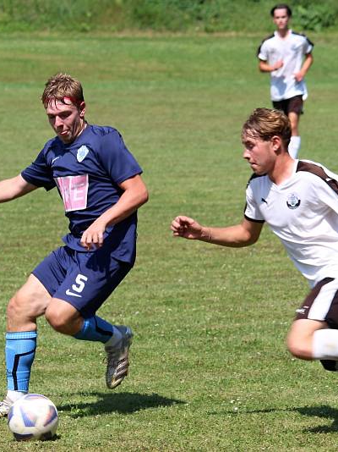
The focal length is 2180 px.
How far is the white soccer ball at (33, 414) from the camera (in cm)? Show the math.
Endpoints: (7, 417), (58, 417)
Physical span: about 28.5 cm
Apparent span = 58 - 7 = 51 px
Depth = focal length * physical span / apparent span = 2180 * 28.5 / 51 = 1218.2 cm
